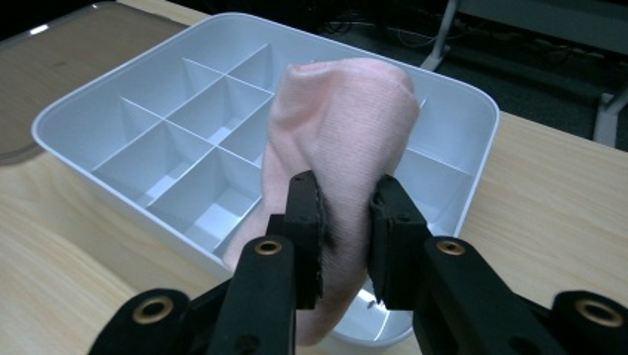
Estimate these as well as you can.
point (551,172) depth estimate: 32.2 centimeters
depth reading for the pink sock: 9.1 centimeters
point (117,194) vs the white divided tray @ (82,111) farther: the white divided tray @ (82,111)
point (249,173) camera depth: 25.8 centimeters
